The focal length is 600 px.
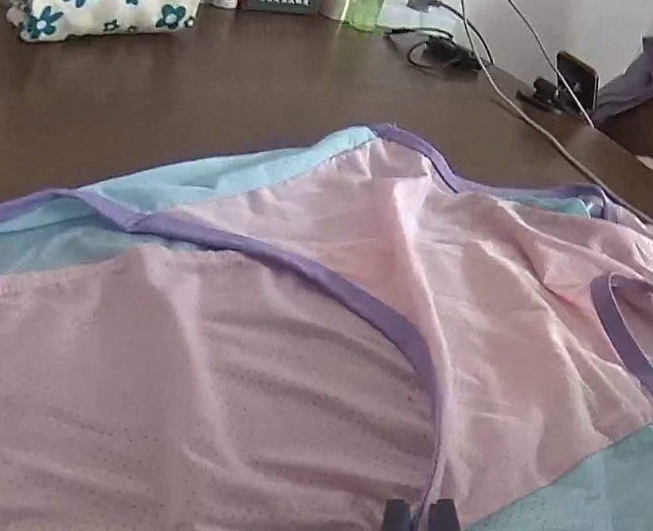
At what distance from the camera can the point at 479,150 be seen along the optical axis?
18.14 inches

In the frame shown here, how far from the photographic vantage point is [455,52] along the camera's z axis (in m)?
0.687

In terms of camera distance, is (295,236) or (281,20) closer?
(295,236)

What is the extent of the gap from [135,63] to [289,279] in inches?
11.25

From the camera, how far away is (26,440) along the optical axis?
0.157 metres

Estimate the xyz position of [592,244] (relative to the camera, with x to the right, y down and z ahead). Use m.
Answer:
(0.159, -0.017, 0.335)

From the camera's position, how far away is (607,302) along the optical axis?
0.926 ft

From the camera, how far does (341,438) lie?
0.188 metres

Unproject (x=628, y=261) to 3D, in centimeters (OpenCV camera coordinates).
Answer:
(18.3, -0.8, 33.1)

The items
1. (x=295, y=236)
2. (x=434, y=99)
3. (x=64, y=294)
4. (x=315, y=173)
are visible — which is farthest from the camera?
(x=434, y=99)

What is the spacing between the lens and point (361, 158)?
13.88 inches

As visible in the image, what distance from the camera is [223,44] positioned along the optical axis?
52.0cm

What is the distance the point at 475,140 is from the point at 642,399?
0.290 m

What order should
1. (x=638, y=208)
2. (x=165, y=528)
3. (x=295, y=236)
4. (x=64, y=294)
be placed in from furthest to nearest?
1. (x=638, y=208)
2. (x=295, y=236)
3. (x=64, y=294)
4. (x=165, y=528)

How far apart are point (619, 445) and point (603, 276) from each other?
11.7 centimetres

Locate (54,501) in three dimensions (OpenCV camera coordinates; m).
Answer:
(-0.078, 0.061, 0.144)

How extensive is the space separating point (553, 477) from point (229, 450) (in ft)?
0.371

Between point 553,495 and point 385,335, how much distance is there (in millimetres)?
89

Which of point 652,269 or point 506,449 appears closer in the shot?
point 506,449

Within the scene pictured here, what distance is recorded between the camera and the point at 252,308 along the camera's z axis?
0.229 metres

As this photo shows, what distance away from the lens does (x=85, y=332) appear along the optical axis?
19.8 centimetres

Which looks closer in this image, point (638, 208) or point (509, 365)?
point (509, 365)

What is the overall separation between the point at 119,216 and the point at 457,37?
0.730 meters
